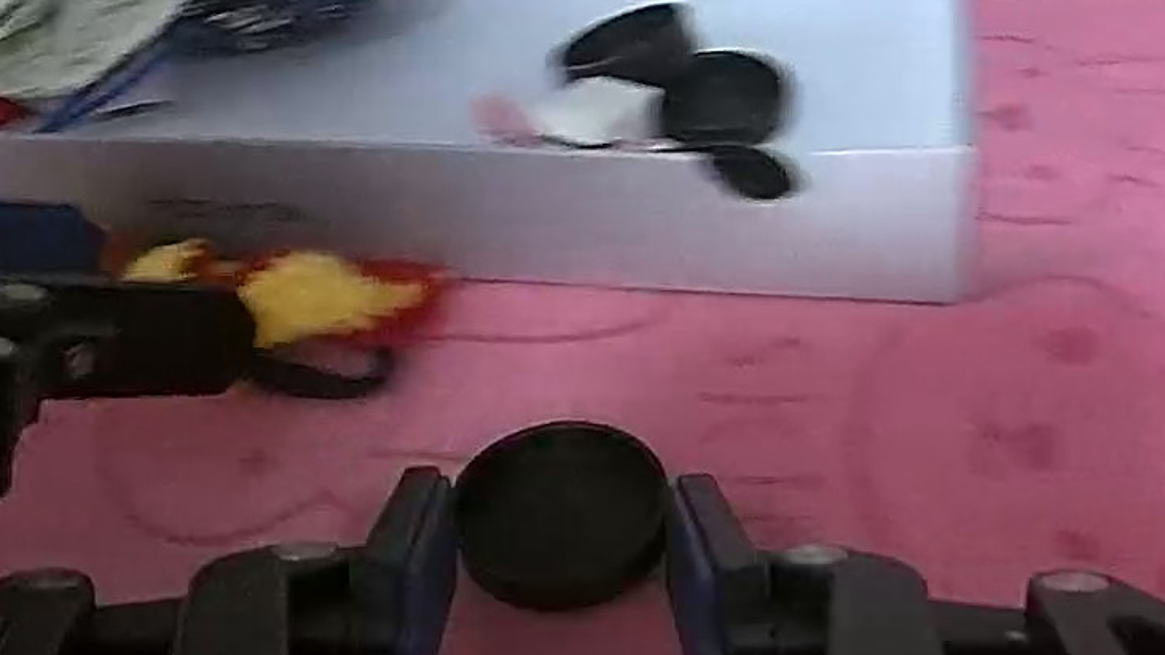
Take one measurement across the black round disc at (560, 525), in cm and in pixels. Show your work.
Physical span ≈ 2.6 cm
Endpoints: (560, 423), (560, 609)
Span in the image = 609 − 423 = 186 px
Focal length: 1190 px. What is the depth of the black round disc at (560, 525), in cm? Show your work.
Depth = focal length × physical span / span in the image = 1190 × 2.6 / 186 = 16.6 cm
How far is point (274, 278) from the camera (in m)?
0.209
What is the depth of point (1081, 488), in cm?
17.6
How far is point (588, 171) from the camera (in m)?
0.212
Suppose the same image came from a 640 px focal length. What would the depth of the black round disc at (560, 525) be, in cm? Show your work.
Depth = focal length × physical span / span in the image = 640 × 2.6 / 186 = 8.9 cm
